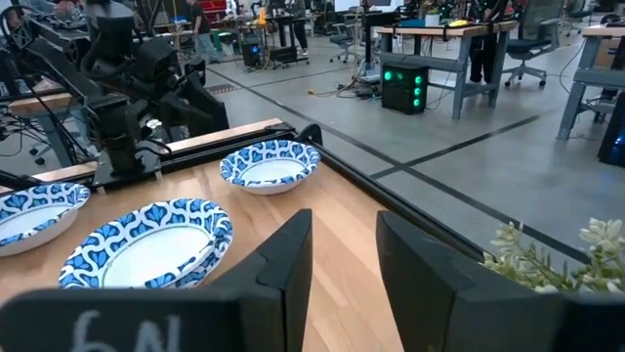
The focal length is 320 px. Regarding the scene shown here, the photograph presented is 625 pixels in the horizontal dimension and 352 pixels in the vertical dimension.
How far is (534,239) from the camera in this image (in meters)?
1.65

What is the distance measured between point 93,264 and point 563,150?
3149 mm

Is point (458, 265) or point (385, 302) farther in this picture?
point (385, 302)

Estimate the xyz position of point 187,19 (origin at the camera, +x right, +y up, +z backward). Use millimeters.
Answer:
(-1989, 2473, -4940)

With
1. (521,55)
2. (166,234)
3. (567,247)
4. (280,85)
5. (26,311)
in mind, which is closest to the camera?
(26,311)

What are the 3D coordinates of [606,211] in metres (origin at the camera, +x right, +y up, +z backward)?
(1.695, -0.209, -1.789)

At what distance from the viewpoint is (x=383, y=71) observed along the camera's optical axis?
3680 mm

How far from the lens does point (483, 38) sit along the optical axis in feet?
11.32

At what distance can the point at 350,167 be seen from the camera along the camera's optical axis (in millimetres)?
589

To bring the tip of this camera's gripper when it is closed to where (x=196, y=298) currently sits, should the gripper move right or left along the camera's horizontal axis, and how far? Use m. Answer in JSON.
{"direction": "left", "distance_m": 0.023}

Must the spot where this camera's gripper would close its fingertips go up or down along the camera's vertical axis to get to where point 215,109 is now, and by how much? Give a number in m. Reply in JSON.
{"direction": "up", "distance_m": 0.131}

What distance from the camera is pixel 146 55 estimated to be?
464 millimetres

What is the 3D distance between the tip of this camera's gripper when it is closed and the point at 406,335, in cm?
3.9

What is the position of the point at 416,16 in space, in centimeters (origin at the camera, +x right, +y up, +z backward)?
(122.3, 187.0, -367.0)

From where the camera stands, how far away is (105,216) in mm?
539

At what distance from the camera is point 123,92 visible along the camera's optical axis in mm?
501

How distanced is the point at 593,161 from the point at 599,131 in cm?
71.3

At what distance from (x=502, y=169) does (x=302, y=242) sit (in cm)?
266.0

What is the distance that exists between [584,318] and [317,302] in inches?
13.05

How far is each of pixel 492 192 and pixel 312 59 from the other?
4759mm

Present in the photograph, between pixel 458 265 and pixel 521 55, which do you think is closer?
pixel 458 265

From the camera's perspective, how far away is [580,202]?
188.5 centimetres

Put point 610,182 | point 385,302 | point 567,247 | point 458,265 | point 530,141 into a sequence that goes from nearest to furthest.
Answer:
point 458,265 < point 385,302 < point 567,247 < point 610,182 < point 530,141

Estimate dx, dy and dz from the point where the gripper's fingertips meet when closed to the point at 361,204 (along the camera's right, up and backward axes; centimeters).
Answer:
(6.8, -2.8, -39.3)

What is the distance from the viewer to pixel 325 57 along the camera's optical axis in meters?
6.12

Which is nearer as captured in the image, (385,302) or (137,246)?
(385,302)

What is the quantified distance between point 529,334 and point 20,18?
85.4cm
